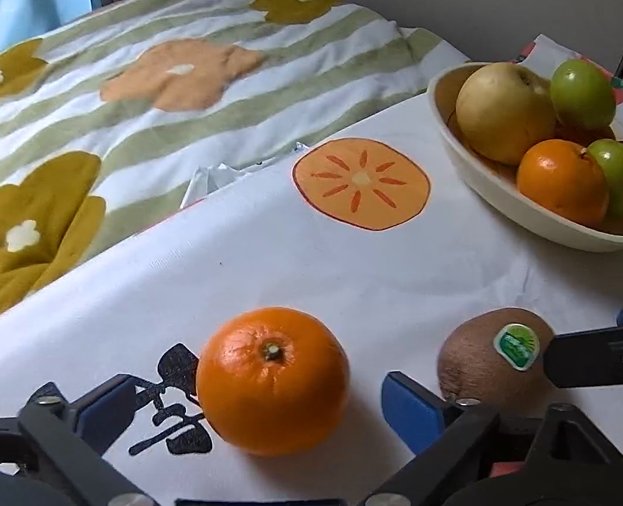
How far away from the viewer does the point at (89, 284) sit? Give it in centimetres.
roughly 20.8 cm
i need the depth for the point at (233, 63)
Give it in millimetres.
roughly 721 mm
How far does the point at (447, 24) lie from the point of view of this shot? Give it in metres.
roughly 0.925 m
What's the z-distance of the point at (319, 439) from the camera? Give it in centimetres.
roughly 14.2 cm
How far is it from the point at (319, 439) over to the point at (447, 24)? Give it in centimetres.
roughly 105.7 cm
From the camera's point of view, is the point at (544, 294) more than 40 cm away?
no
